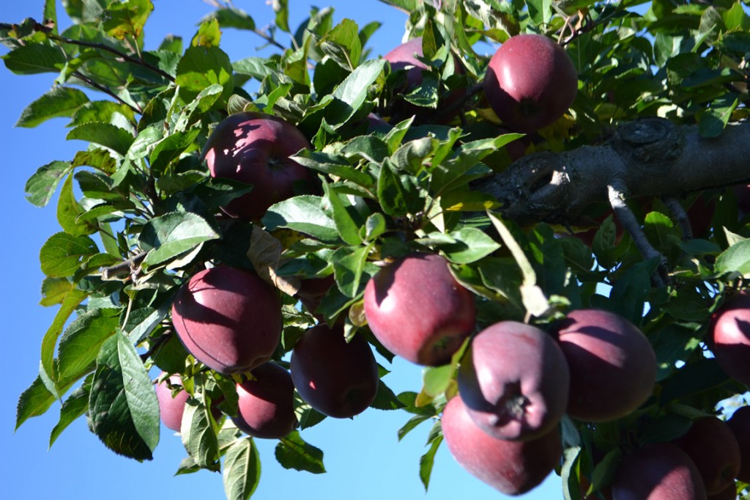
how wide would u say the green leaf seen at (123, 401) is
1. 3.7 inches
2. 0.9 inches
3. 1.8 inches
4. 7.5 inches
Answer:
3. 1.8 inches
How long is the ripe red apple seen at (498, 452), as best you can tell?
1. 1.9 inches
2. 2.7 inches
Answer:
2. 2.7 inches
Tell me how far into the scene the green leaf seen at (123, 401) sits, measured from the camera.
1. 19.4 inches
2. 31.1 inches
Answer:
2. 31.1 inches
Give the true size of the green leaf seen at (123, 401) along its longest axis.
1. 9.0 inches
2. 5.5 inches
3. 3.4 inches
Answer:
3. 3.4 inches
